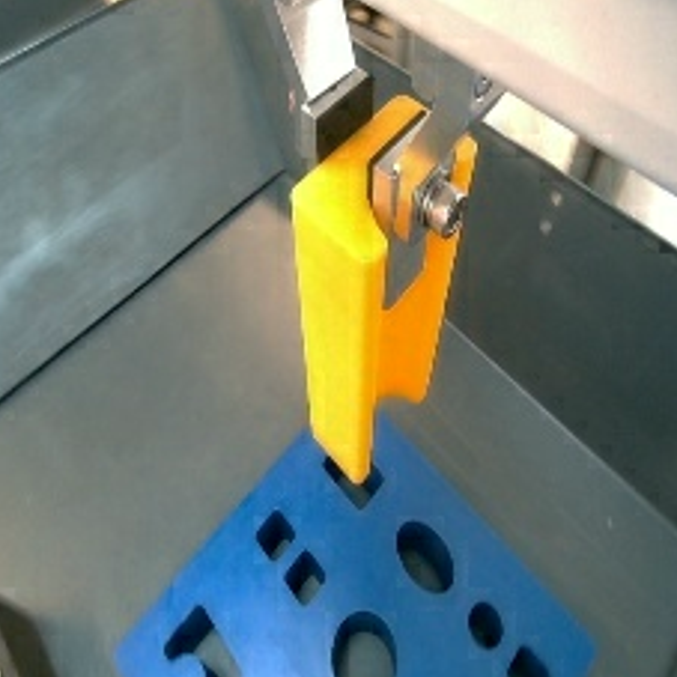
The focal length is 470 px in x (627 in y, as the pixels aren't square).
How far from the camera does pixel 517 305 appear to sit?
416 millimetres

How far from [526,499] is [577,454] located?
0.06 m

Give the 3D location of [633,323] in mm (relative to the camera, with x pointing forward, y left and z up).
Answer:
(343, -220, 8)

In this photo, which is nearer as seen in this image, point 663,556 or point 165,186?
point 663,556

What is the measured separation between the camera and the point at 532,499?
0.39m

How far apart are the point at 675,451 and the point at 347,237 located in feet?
1.17

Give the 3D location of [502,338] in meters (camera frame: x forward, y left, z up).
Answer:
(0.442, -0.156, 0.000)

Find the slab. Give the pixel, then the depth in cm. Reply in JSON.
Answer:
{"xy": [371, 609], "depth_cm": 31.2}

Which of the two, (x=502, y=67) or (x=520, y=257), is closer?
(x=502, y=67)

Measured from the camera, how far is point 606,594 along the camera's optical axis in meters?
0.35

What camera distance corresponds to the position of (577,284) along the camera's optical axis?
1.201 feet

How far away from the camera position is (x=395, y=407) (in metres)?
0.44

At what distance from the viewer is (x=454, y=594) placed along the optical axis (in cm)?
31.4

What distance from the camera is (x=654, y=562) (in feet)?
1.20

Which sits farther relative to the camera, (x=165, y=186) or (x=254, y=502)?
(x=165, y=186)

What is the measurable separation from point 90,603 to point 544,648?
1.117ft

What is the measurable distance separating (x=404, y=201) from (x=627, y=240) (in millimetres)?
286

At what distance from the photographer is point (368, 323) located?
13.2 cm
